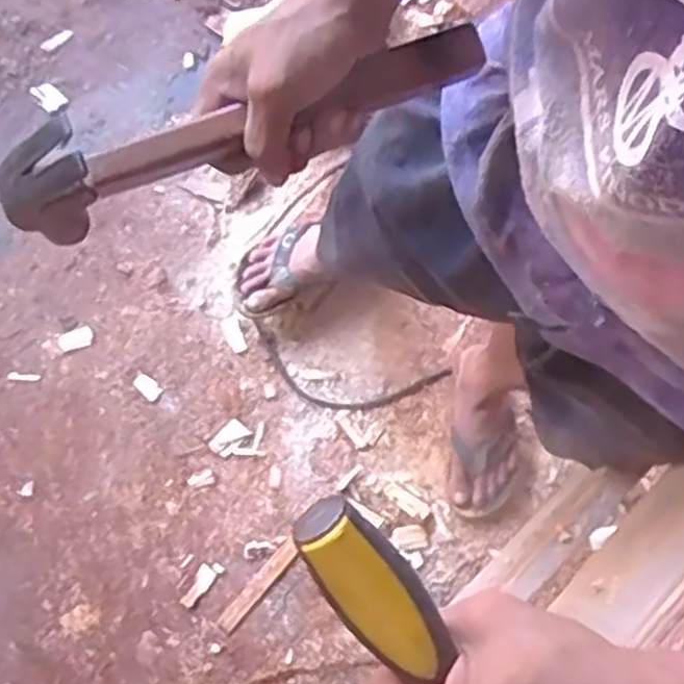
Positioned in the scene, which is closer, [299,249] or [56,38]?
[299,249]

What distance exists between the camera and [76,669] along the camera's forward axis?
1201 millimetres

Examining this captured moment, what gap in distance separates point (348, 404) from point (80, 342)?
0.446 m

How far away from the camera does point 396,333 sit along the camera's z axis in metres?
1.311

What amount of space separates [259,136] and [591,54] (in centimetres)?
17.5

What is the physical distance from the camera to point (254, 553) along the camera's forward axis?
122.7 cm

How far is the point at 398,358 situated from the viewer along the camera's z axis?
130.0 centimetres

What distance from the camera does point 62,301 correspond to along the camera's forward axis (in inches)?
51.97

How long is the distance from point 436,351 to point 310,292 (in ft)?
0.745

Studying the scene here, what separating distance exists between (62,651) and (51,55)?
40.02 inches

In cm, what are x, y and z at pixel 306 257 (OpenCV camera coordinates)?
(-5.4, -12.9, 121.7)

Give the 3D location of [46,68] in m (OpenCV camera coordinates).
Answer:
(-0.539, -0.500, 1.454)

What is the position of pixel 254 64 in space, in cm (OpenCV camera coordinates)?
(-4.6, -14.5, 41.3)

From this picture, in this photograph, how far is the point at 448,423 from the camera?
4.158 ft

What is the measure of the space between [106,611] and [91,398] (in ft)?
1.054

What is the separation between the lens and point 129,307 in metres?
1.323

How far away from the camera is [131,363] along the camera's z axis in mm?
1304

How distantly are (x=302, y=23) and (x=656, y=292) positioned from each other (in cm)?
22.1

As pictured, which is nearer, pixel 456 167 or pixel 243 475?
pixel 456 167

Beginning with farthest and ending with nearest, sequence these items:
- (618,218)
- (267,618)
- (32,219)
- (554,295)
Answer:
(267,618) > (554,295) > (32,219) > (618,218)

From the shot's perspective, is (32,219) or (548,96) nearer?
(548,96)

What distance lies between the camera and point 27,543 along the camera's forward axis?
124.4 cm

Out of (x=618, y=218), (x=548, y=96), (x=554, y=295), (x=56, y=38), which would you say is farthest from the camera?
(x=56, y=38)
